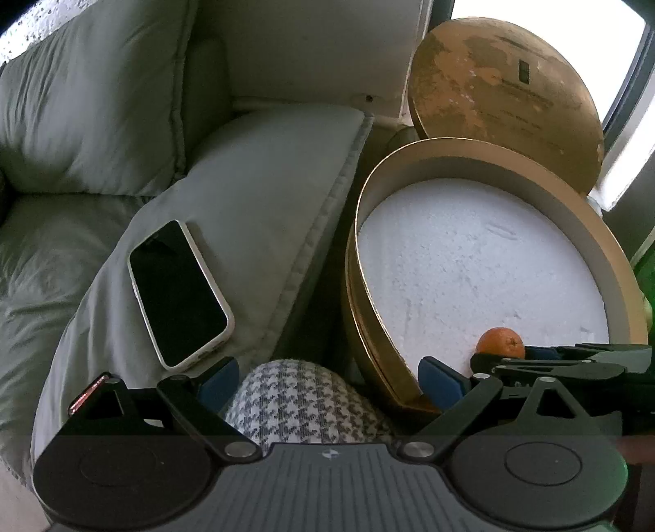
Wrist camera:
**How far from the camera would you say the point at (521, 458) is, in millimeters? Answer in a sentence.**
It's 48 mm away.

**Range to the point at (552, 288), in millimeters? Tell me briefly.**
Around 293 mm.

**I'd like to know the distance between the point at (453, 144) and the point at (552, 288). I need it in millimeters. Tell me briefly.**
Somewhere around 213 mm.

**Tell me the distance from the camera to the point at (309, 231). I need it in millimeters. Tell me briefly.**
Approximately 318 mm.

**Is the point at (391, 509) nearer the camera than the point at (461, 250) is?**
Yes

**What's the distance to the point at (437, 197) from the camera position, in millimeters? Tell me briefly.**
Looks like 348 mm.

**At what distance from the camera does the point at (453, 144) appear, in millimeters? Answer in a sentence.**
It's roughly 327 mm from the lens.

